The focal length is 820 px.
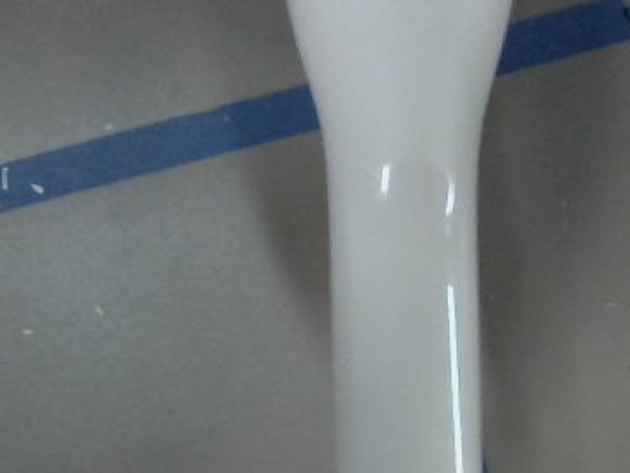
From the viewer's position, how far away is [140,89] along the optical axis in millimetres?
177

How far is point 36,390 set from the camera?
195 mm

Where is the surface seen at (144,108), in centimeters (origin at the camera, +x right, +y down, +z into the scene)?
(-3.6, -2.7, 17.8)

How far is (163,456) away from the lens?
0.201 m

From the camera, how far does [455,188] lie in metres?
0.132

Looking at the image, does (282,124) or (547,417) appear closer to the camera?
(282,124)

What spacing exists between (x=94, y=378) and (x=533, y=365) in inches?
4.18

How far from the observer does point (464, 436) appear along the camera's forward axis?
0.130 metres

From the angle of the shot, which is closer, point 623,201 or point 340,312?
point 340,312

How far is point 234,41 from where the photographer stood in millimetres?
175

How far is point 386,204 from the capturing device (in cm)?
13.1

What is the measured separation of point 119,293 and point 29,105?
1.77 inches

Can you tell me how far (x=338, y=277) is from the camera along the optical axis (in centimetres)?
13.6

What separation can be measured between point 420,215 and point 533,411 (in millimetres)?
95

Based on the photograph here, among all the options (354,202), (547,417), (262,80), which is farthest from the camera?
(547,417)

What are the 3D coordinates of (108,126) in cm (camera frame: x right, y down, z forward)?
(-4.4, -2.3, 17.9)

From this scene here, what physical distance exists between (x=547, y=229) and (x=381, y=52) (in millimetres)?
78

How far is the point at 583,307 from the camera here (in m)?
0.196

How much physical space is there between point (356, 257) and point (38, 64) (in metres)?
0.086

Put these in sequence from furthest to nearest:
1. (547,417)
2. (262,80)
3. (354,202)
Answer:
(547,417) > (262,80) > (354,202)

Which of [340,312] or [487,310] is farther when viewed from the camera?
[487,310]

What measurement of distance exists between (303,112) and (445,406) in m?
0.077

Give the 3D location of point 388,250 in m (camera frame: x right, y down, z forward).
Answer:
(0.012, 0.002, 0.130)
